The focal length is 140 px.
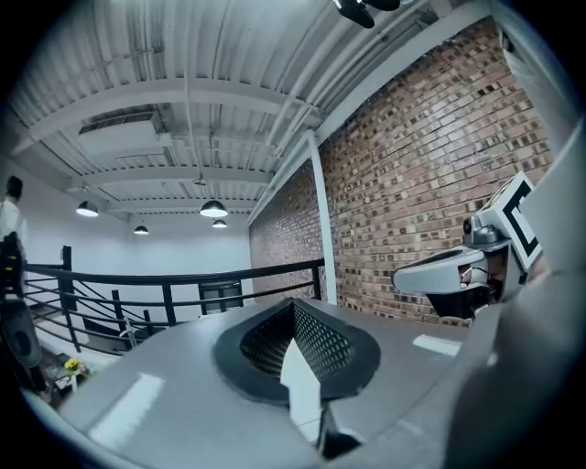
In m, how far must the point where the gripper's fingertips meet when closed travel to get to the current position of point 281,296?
3.11

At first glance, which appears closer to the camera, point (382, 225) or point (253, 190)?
point (382, 225)

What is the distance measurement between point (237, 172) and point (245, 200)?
2065mm

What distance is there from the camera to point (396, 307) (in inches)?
32.17

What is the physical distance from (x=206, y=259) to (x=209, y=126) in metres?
4.81

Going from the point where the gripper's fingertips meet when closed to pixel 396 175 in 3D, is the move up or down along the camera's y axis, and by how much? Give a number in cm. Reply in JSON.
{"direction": "up", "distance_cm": 46.5}

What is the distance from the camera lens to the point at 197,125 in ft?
4.81

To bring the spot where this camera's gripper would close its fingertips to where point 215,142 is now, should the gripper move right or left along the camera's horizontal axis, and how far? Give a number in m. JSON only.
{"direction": "left", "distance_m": 1.310}

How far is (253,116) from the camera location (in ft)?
5.25

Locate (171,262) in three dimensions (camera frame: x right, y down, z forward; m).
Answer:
(-4.545, 1.154, 4.204)

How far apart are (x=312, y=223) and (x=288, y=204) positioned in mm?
824

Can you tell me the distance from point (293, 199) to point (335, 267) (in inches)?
53.02

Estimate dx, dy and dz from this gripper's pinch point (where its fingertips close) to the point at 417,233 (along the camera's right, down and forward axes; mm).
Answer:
(805, -46, 611)

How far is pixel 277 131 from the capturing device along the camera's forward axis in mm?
1879

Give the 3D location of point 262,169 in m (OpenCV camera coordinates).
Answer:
(-0.686, -1.462, 3.007)

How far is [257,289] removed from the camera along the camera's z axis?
5055mm

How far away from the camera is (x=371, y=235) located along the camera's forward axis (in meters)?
1.05

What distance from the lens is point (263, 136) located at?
195.8 cm

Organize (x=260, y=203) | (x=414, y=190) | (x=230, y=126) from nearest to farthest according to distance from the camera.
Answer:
(x=414, y=190) → (x=230, y=126) → (x=260, y=203)

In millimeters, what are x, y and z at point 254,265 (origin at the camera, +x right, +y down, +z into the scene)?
(-1573, 1380, 5548)

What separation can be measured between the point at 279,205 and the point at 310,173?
121.0 cm

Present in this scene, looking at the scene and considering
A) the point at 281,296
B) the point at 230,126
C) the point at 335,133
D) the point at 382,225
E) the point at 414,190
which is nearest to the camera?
the point at 414,190

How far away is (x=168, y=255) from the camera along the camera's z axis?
4.18 m

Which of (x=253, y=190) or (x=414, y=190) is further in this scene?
(x=253, y=190)

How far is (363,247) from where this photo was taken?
3.676 feet

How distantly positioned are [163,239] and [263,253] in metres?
4.04

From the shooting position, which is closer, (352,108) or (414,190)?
(414,190)
